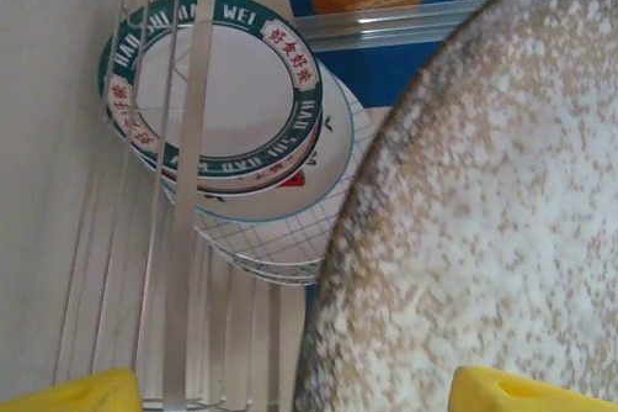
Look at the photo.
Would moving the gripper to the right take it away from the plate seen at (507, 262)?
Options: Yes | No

No

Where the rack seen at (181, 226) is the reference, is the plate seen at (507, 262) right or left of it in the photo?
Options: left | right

right

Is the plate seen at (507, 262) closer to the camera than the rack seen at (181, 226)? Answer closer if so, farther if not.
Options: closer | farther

closer

